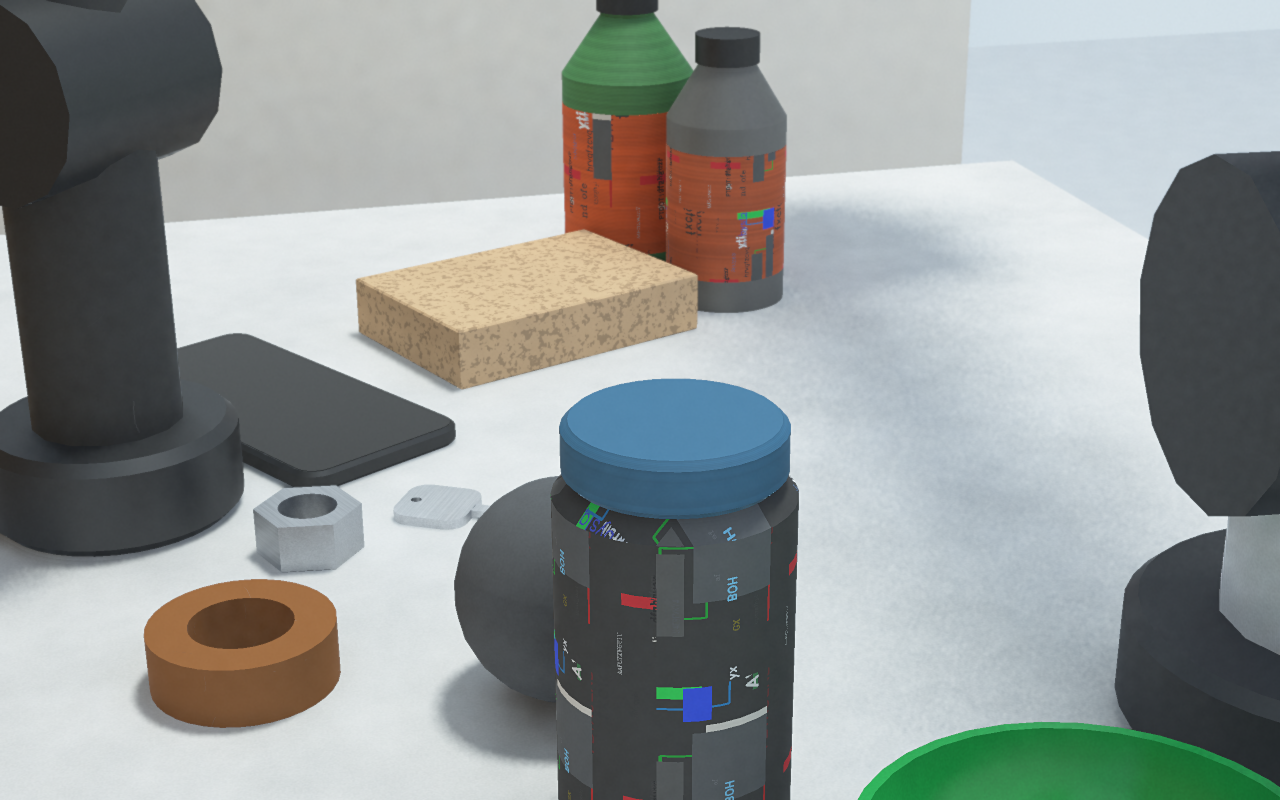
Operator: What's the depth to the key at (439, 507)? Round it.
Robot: 27 in
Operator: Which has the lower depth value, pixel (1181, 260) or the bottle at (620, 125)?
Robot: Pixel (1181, 260)
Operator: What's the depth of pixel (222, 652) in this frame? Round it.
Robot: 22 in
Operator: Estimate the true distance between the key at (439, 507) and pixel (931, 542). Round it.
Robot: 7 in
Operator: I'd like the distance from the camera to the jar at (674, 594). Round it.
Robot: 18 in
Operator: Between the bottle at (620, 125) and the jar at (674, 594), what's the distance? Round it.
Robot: 19 in
